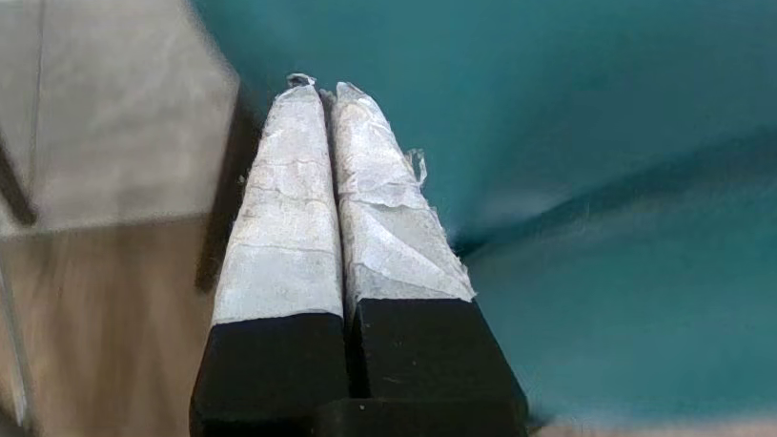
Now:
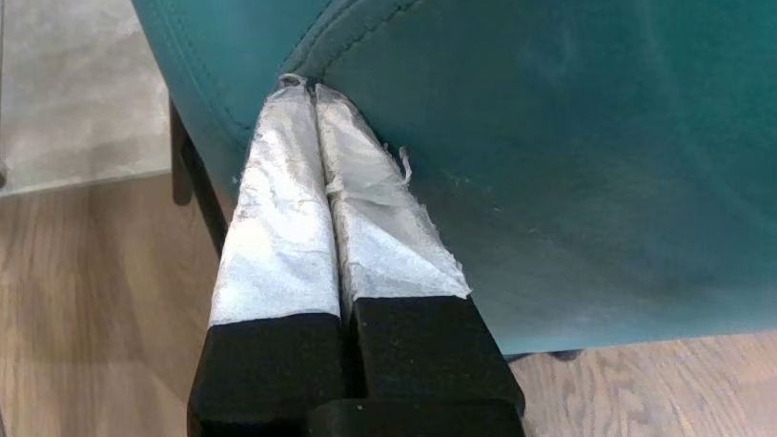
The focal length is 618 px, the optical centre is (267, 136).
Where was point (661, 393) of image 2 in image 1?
out of view
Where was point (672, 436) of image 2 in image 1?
out of view
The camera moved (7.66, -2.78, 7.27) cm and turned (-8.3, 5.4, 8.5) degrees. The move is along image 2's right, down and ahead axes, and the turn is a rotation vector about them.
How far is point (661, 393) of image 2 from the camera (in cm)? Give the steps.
Match in image 1: out of view, so can't triangulate
Depth by eye ≈ 77.8 cm
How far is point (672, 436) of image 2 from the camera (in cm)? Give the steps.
Match in image 1: out of view, so can't triangulate
Depth by eye ≈ 73.4 cm
